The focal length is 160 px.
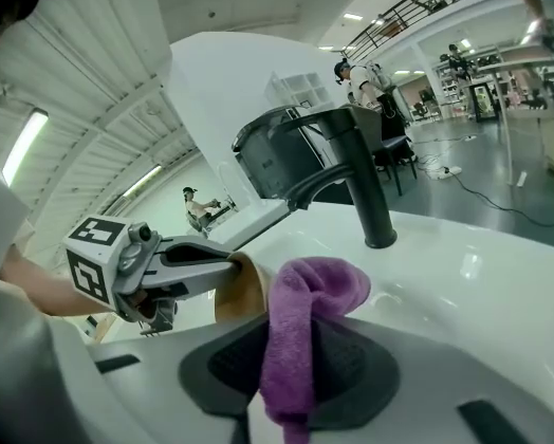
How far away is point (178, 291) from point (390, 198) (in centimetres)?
141.9

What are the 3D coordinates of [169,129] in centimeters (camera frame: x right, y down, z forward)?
(-213.5, -184.2, 264.9)

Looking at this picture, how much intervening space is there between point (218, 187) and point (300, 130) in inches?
133.30

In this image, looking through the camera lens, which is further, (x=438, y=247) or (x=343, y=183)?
(x=343, y=183)

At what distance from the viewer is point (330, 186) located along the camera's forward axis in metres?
1.234

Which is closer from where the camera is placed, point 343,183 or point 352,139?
point 352,139

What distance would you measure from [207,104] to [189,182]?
9.691ft

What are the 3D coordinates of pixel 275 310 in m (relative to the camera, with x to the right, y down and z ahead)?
(-0.002, 0.051, 0.085)

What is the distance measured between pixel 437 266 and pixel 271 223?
0.582 meters

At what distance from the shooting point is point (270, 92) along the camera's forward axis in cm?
201.0

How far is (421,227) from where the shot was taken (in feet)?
0.522

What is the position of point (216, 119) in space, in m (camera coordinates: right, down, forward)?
(-0.592, -0.980, 1.367)

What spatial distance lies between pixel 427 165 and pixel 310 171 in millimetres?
1251

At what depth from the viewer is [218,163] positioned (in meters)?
1.427

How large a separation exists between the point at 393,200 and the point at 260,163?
1078 millimetres

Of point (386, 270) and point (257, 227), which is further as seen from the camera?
point (257, 227)

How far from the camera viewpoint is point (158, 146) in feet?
9.062

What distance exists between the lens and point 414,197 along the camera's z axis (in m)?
0.930

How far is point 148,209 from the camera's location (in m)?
3.531

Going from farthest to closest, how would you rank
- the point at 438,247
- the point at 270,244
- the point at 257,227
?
the point at 257,227 > the point at 270,244 > the point at 438,247

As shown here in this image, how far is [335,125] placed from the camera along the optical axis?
0.489ft

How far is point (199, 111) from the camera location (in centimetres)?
131.2

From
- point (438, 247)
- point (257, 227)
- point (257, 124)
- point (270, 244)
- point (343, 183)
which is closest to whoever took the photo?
point (438, 247)
